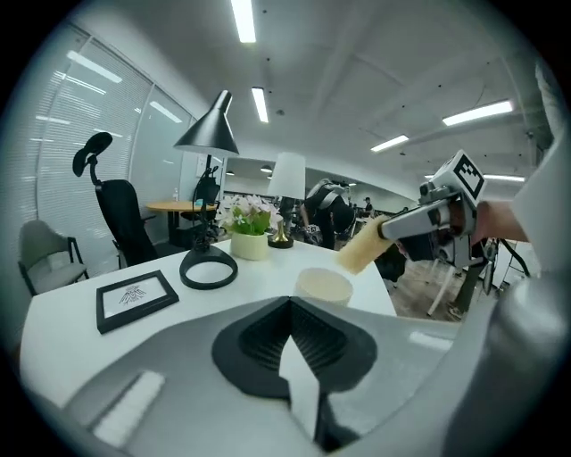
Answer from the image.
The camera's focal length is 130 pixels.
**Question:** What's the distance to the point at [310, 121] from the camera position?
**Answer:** 2962 mm

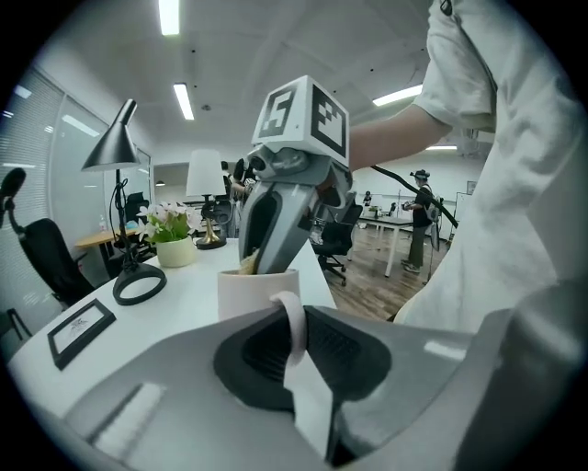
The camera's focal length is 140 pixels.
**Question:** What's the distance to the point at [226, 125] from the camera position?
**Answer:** 2786 mm

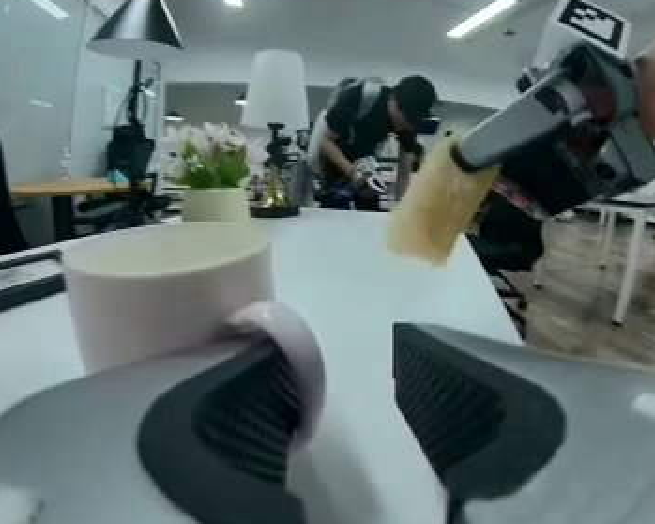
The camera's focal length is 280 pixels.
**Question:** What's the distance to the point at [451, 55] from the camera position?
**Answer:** 3512 mm

